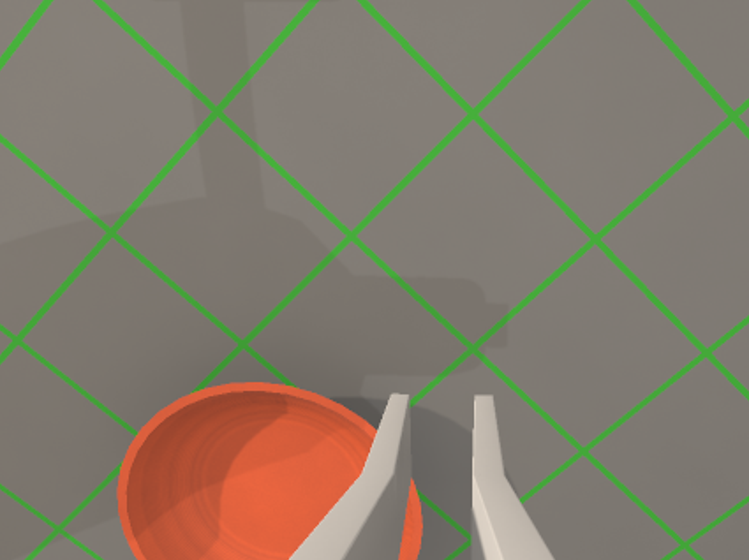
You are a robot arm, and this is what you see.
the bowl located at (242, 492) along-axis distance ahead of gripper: 7.8 cm
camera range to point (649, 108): 22.6 cm
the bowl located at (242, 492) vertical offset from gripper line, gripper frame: Down: 7.1 cm
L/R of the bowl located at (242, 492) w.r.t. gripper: Left
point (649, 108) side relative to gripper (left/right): Right
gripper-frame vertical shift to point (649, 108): Up: 6.1 cm
